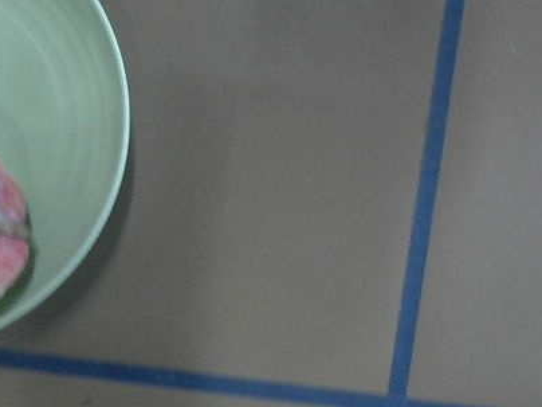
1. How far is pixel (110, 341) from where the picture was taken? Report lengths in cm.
approximately 32.1 cm
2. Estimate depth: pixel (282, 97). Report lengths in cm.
approximately 32.9 cm
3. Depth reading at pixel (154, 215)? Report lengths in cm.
approximately 32.5 cm
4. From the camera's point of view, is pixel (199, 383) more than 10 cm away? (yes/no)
yes
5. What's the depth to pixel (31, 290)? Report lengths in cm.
approximately 29.5 cm
